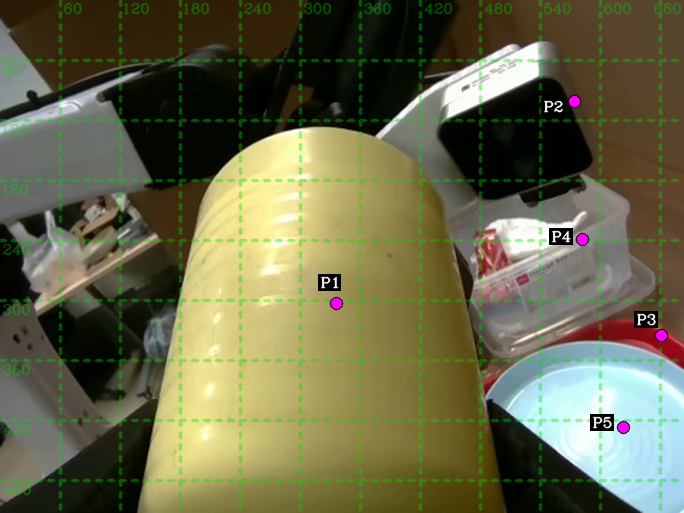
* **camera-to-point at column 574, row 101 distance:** 15.4 cm.
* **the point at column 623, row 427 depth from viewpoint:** 39.7 cm.
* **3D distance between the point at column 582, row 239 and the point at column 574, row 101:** 34.0 cm.
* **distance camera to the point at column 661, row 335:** 43.3 cm.
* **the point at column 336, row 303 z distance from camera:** 7.2 cm.
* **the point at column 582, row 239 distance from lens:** 45.5 cm.
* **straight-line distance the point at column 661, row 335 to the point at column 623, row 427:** 9.7 cm.
